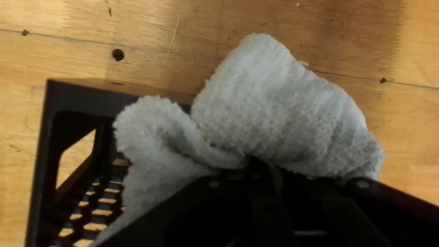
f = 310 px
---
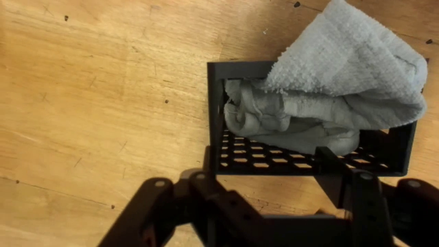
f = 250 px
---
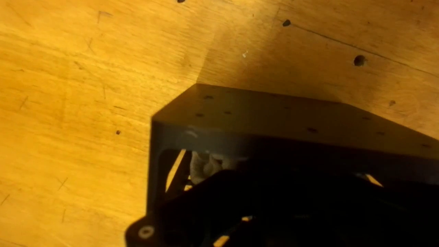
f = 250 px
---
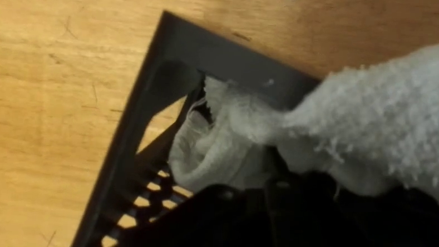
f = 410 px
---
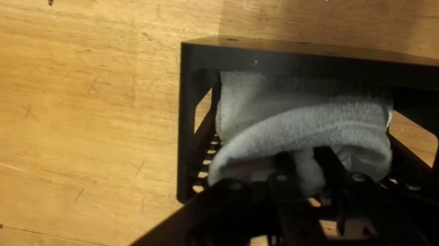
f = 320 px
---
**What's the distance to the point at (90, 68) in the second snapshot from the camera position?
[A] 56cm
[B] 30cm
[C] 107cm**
[B]

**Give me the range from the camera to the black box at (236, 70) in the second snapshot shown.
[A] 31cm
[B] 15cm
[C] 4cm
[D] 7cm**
[B]

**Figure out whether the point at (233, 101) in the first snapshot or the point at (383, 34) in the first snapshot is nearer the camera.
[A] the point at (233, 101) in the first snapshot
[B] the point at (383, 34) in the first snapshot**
[A]

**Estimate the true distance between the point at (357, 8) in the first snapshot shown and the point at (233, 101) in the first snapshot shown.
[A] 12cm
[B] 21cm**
[B]

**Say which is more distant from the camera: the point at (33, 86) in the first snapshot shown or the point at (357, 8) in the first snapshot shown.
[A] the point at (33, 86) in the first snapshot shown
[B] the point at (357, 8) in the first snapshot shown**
[B]

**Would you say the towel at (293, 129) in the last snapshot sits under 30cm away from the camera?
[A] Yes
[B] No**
[A]

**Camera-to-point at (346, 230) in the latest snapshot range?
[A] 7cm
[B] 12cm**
[B]

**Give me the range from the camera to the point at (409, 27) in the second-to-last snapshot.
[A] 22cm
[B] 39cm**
[A]

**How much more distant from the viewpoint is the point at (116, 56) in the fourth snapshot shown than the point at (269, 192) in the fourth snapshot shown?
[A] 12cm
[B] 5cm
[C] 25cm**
[A]

